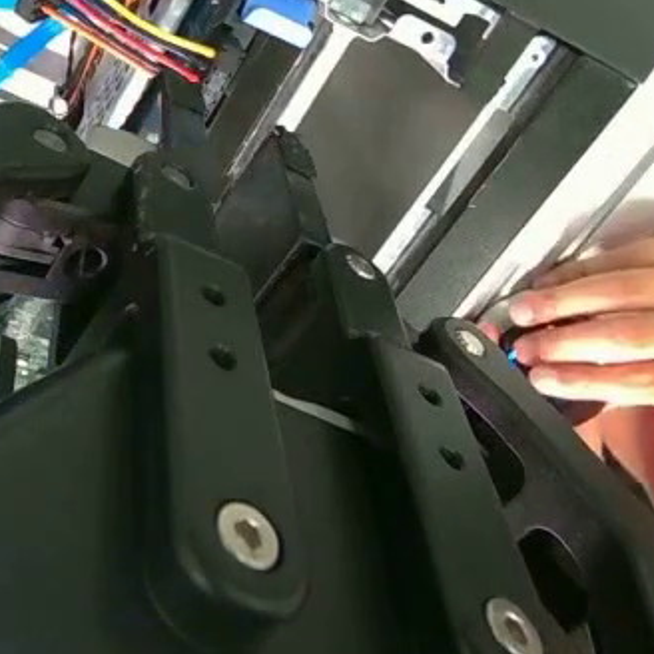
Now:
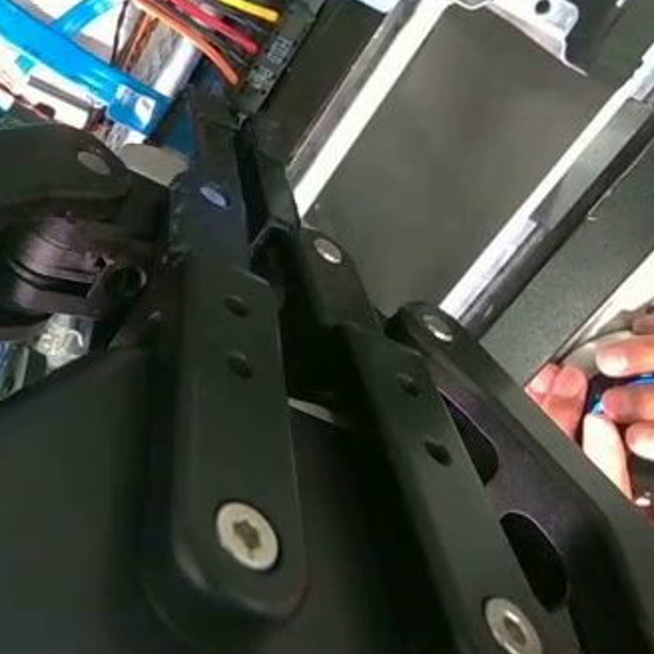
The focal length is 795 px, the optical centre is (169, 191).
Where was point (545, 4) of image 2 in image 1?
[429, 36]
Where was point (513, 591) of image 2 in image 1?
on the gripper
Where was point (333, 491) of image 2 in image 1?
on the gripper
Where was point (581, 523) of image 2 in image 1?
on the gripper
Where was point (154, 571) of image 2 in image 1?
on the gripper
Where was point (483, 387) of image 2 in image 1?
on the gripper
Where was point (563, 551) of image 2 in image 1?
on the gripper
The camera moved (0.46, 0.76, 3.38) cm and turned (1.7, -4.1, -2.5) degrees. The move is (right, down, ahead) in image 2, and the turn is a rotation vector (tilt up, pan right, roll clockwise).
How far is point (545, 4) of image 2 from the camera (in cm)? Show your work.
Match in image 1: (429, 36)
Lens distortion: small
Corrected for the turn = (429, 36) rotated by (-1.7, 4.1, 2.5) degrees = (498, 70)
Parallax in y = 70 − 4 = 66 px
Pixels from centre = 70 − 191 = -121 px
Depth = (focal length × move down − pixels from centre × move ahead) / parallax = (795 × 0.76 − (-121) × 3.38) / 66 = (604.2 − (-408.98)) / 66 = 1013.18 / 66 = 15.4 cm
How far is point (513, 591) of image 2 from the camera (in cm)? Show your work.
Match in image 1: it moves with the camera, so can't triangulate
Estimated depth ≈ 6.9 cm
